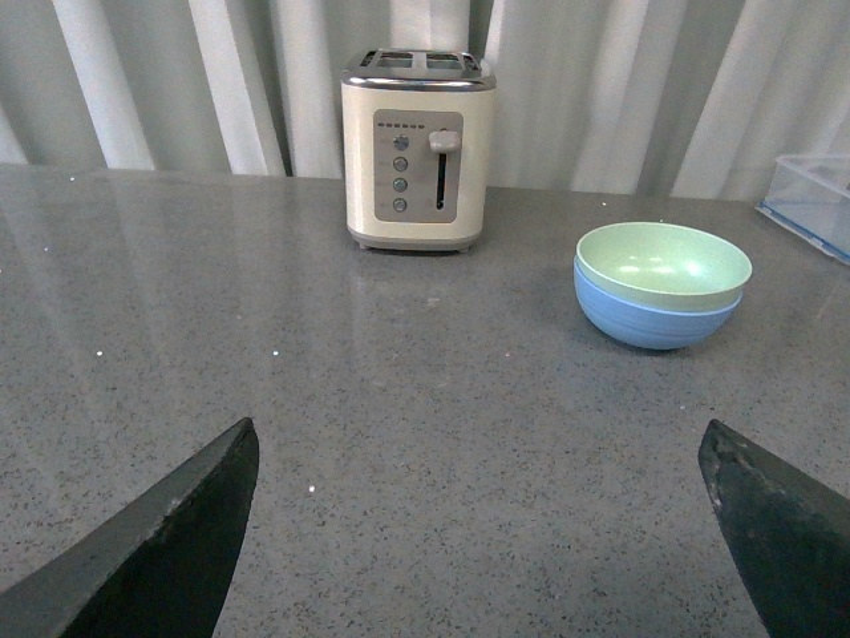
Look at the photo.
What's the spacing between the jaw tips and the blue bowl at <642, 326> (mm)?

353

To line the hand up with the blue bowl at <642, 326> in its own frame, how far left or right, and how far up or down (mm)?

162 to the right, 138 down

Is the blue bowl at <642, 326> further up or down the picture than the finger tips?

up

